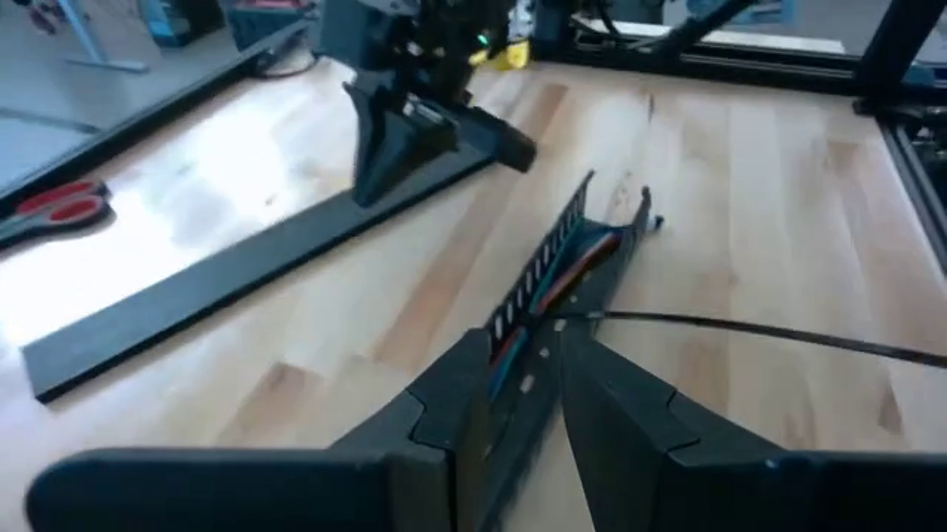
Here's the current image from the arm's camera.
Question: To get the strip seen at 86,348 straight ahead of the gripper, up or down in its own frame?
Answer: down

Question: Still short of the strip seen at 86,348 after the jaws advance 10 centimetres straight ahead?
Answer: yes

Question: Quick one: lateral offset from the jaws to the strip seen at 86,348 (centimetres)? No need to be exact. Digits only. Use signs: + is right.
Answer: -27

